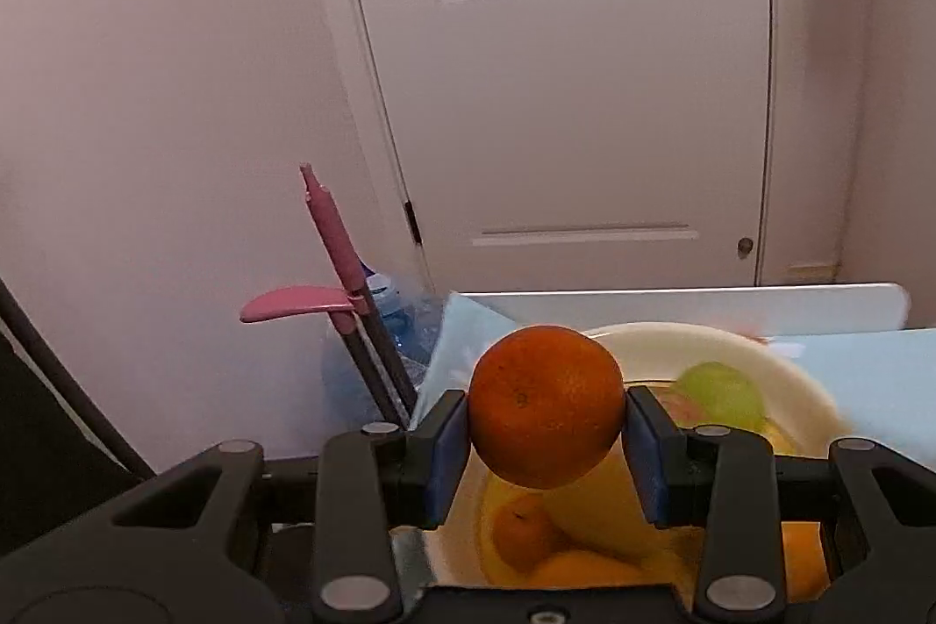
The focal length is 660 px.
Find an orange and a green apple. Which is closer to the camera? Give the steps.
Orange: pixel (545, 390), depth ≈ 13.0 cm
Green apple: pixel (715, 386), depth ≈ 28.9 cm
Compare the depths: 13.0 < 28.9
Closer to the camera: orange
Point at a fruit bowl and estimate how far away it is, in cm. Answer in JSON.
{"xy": [652, 351], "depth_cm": 34.9}
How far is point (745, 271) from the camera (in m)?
1.45
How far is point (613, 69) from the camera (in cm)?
119.5
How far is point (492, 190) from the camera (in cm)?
138.9
